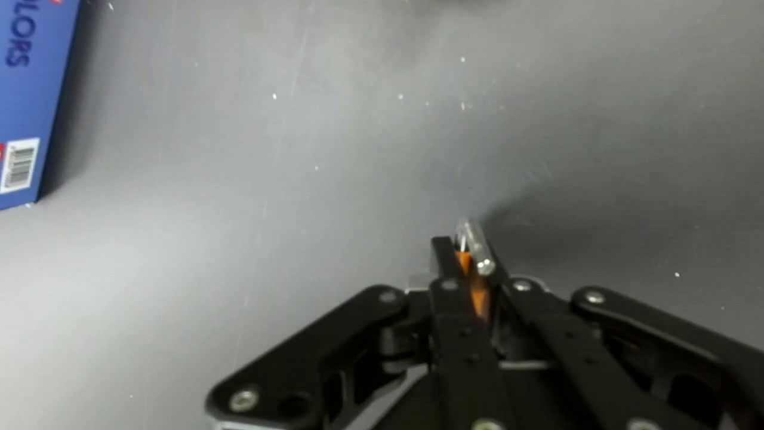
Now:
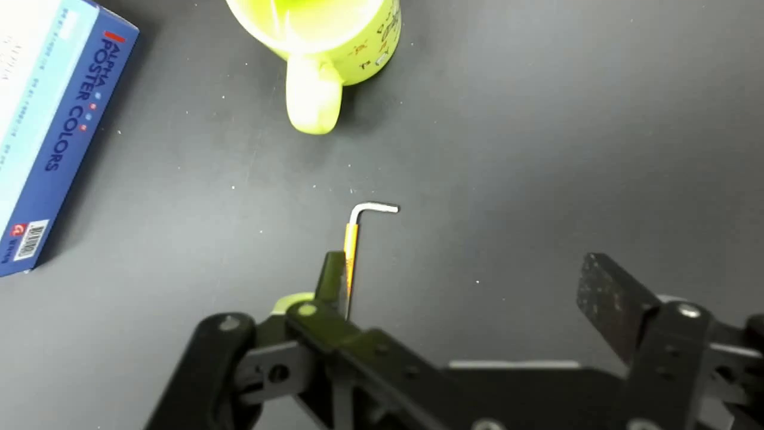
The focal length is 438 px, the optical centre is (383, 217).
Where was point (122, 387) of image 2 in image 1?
[152, 355]
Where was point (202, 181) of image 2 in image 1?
[229, 85]
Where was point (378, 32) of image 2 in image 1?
out of view
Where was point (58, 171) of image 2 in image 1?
[31, 68]
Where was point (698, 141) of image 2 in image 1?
out of view
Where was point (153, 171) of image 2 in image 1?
[162, 69]
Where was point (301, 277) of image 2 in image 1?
[376, 240]
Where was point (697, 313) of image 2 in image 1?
on the gripper
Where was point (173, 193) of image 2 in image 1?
[192, 103]
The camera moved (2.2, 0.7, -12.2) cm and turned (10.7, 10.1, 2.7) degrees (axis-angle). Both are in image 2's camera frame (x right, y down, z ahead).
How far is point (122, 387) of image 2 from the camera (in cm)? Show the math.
In image 1: (152, 355)
Lens distortion: small
Corrected for the turn = (152, 355) rotated by (-10.7, -10.1, -2.7) degrees = (24, 493)
Shift in y = 493 - 387 = 106 px
Pixels from centre = 493 - 217 = 276 px
Depth = (focal length * move down - pixels from centre * move ahead) / shift = (438 * 0.7 - 276 * (-12.2)) / 106 = (306.6 - (-3367.2)) / 106 = 3673.8 / 106 = 34.7 cm
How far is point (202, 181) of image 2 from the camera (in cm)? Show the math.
In image 1: (229, 85)
Lens distortion: small
Corrected for the turn = (229, 85) rotated by (-10.7, -10.1, -2.7) degrees = (139, 173)
Shift in x = 139 - 202 = -63 px
Pixels from centre = 139 - 383 = -244 px
Depth = (focal length * move right - pixels from centre * move ahead) / shift = (438 * 2.2 - (-244) * (-12.2)) / (-63) = (963.6 - 2976.8) / (-63) = -2013.2 / (-63) = 32.0 cm
